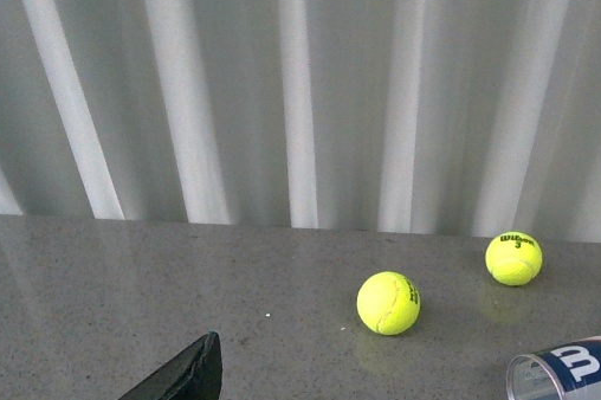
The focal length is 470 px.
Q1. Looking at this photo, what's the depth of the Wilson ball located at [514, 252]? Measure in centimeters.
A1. 58.1 centimeters

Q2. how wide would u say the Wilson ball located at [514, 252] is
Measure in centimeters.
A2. 6.8 centimeters

